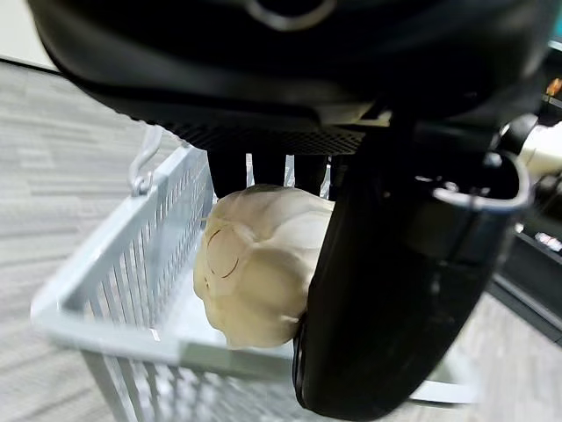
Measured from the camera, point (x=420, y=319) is 2.7 in away.
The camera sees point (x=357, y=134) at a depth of 2.6 in.
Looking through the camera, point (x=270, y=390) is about 6.0 in away.
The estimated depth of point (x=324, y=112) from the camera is 2.1 in.
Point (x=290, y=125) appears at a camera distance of 2.4 in.
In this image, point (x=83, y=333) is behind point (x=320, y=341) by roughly 2.3 in.
